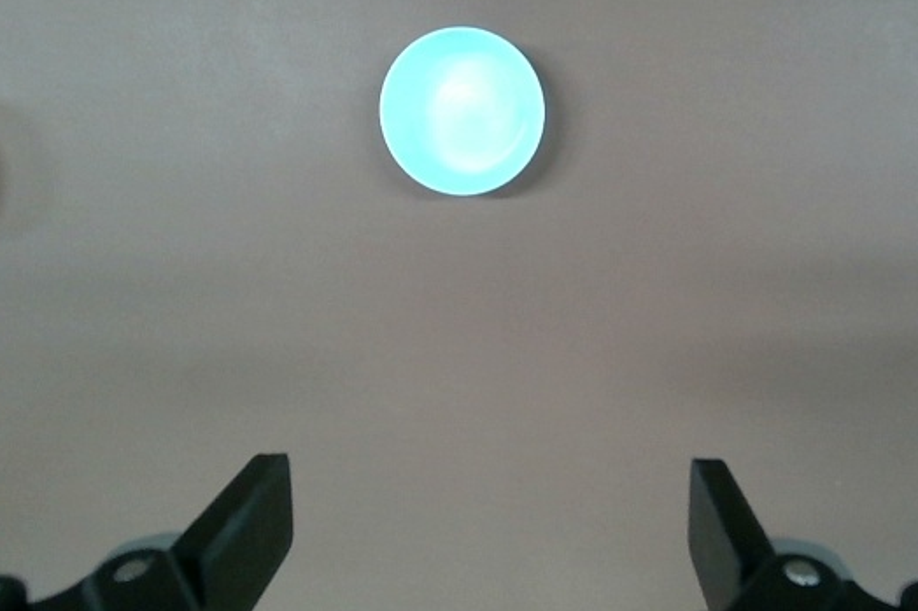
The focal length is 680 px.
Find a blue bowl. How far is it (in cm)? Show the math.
Location: (463, 107)
Edge pixels: (462, 27), (462, 195)
Apparent span = 195 - 27 = 168 px
True span ≈ 12.3 cm
Distance = focal length · true span / apparent span = 680 · 12.3 / 168 = 49.8 cm
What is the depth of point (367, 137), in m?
0.538
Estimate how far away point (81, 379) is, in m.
0.580
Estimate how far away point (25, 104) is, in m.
0.551
